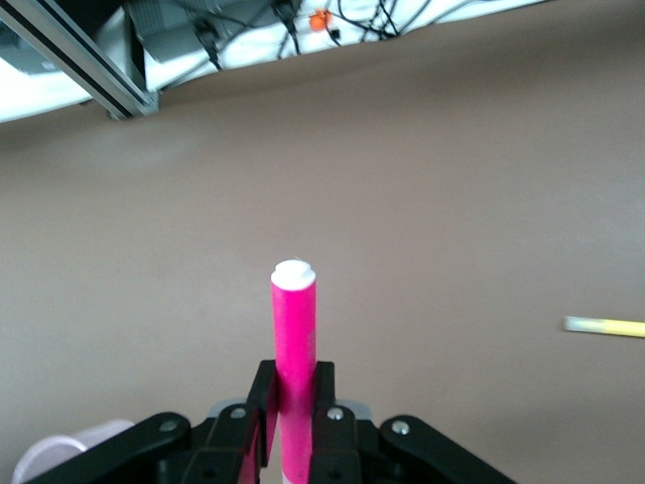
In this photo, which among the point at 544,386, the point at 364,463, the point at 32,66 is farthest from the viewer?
the point at 32,66

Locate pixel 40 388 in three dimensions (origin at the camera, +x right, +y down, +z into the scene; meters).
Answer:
(-0.370, 0.189, 0.502)

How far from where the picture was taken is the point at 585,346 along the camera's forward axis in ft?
1.41

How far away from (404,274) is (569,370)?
0.678 feet

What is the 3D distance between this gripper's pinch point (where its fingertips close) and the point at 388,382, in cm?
31.2

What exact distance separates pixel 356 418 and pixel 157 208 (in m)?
0.50

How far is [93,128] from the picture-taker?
0.59 m

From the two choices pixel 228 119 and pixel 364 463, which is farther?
pixel 228 119

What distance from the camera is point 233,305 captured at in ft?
1.62

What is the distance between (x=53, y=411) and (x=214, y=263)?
10.84 inches

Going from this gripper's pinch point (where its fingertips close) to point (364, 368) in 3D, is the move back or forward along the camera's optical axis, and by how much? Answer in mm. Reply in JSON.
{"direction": "forward", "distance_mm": 291}

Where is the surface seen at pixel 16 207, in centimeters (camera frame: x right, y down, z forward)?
(-45.9, -5.4, 57.4)

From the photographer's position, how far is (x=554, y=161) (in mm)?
483

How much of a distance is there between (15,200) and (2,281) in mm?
123

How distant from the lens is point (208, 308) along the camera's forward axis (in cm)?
49.9

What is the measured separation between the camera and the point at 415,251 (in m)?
0.48

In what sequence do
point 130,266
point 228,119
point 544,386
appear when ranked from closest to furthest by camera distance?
point 544,386 → point 130,266 → point 228,119

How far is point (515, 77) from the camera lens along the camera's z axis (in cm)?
51.8

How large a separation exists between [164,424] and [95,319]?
1.592 ft

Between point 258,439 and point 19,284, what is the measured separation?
0.59m

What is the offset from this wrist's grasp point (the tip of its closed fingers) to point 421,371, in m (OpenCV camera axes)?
(0.122, 0.087, 0.282)

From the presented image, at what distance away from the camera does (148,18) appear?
55.6 cm

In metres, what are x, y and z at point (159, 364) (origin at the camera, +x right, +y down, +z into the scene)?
(-0.209, 0.153, 0.489)

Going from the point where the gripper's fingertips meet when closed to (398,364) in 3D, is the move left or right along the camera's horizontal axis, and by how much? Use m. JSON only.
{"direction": "right", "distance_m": 0.096}

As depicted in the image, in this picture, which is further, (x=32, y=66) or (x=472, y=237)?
(x=32, y=66)

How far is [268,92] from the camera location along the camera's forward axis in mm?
563

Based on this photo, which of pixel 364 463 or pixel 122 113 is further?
pixel 122 113
